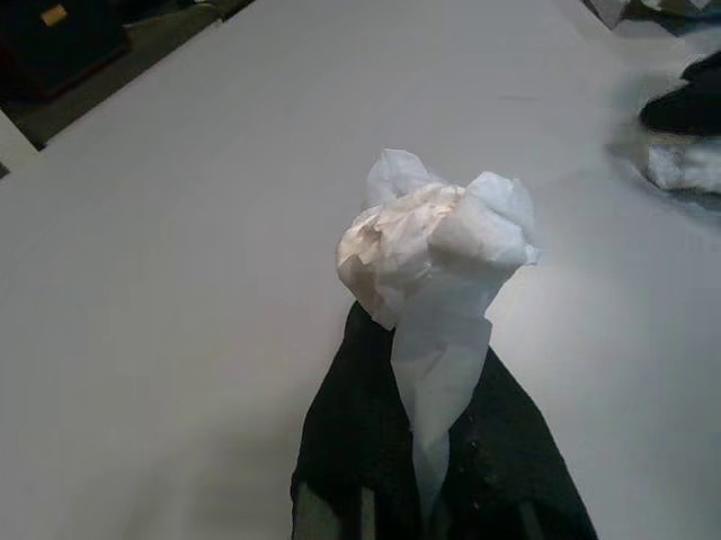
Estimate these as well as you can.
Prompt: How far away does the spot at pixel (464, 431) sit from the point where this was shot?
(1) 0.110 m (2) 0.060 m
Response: 2

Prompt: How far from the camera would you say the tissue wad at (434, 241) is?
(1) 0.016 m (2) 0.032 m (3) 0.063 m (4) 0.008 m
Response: 3

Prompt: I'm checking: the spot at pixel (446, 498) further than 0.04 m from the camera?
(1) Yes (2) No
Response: 1

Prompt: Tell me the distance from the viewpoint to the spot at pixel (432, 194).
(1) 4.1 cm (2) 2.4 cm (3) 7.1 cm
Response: 3

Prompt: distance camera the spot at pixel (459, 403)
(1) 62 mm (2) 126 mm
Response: 1

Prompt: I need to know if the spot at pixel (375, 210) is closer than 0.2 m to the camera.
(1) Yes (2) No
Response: 1

